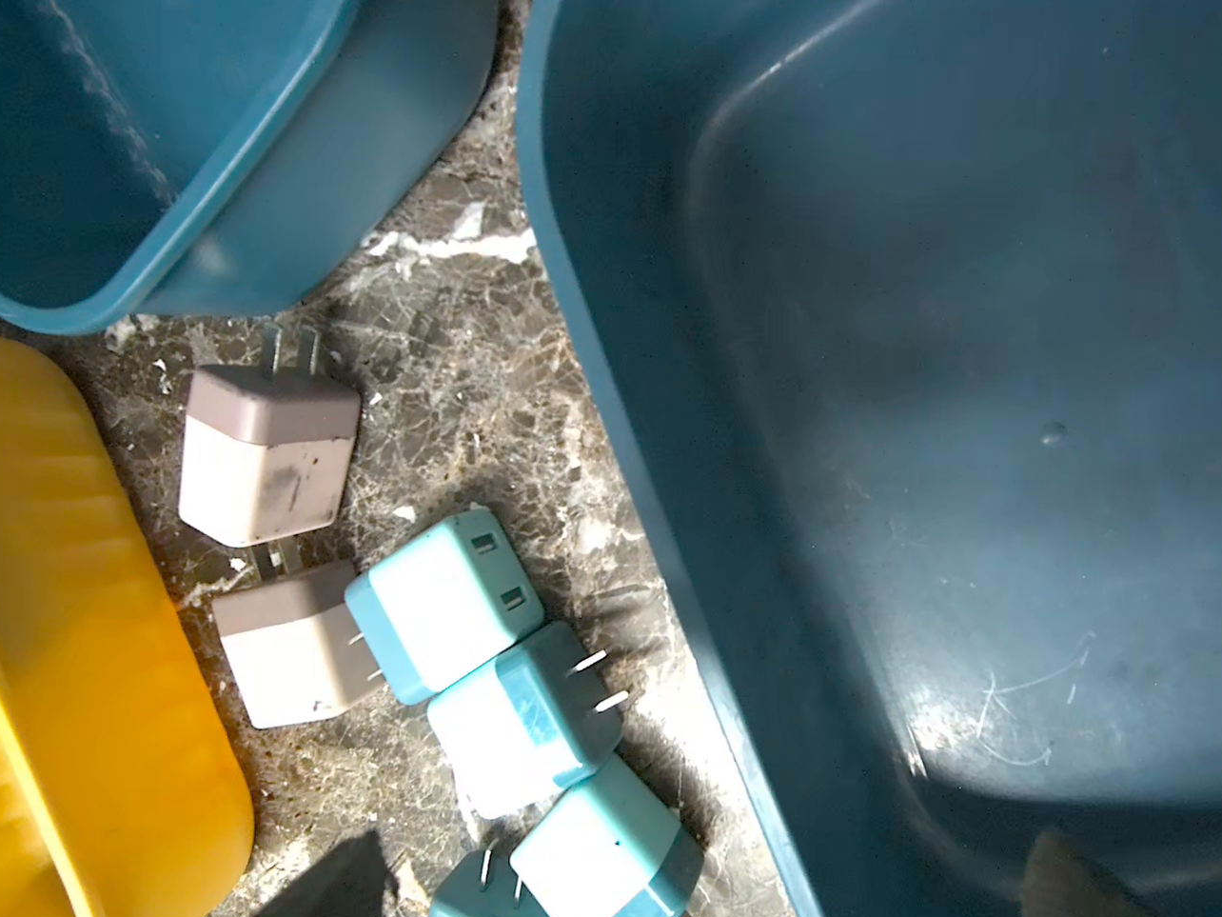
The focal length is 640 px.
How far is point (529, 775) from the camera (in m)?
0.187
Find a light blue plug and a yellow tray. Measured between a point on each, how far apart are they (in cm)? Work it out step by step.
Light blue plug: pixel (446, 604), depth ≈ 18.8 cm
Yellow tray: pixel (52, 842), depth ≈ 18.9 cm
Difference across the image ≈ 13.4 cm
Depth difference = 18.9 − 18.8 = 0.1 cm
Distance = √(difference across the image² + depth difference²) = √(13.4² + 0.1²) = 13.4 cm
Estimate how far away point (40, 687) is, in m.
0.197
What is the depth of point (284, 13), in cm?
20.3
